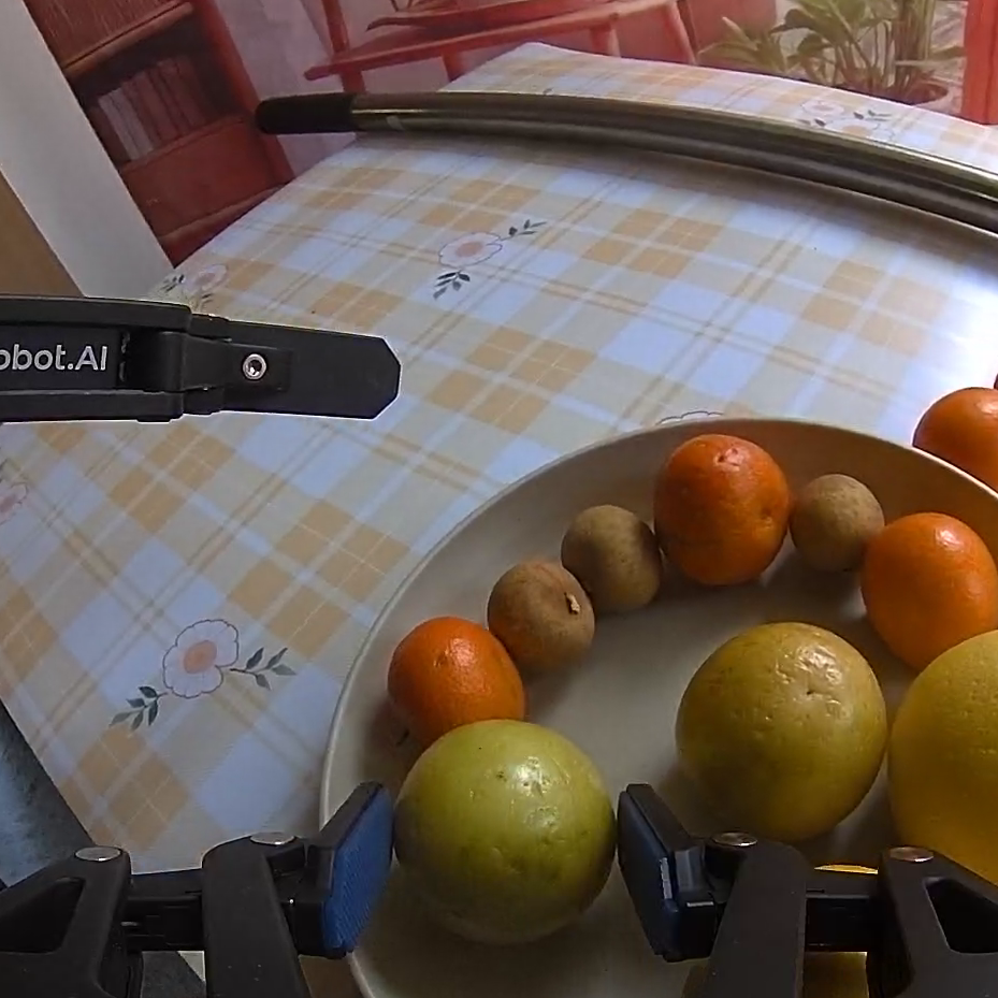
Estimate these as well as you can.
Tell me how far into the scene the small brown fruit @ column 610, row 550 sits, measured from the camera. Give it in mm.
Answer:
205 mm
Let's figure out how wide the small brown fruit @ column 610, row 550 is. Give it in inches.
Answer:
0.9 in
